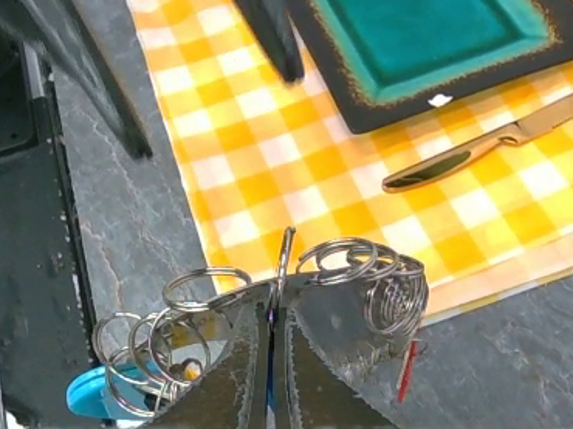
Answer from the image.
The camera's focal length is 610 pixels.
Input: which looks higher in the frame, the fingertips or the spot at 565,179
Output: the spot at 565,179
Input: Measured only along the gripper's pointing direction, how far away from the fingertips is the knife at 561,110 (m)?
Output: about 0.276 m
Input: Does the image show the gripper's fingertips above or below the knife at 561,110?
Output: below
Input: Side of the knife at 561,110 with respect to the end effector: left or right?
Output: right
